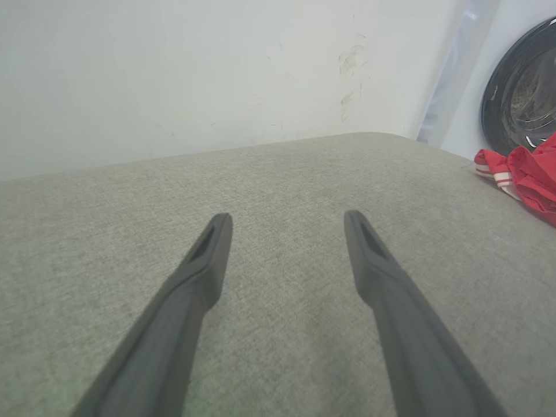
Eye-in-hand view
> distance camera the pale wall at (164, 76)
42.8 cm
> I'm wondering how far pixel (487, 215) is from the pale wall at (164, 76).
45.9 cm
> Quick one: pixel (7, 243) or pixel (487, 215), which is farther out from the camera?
Pixel (487, 215)
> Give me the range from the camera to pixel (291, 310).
14.4 cm
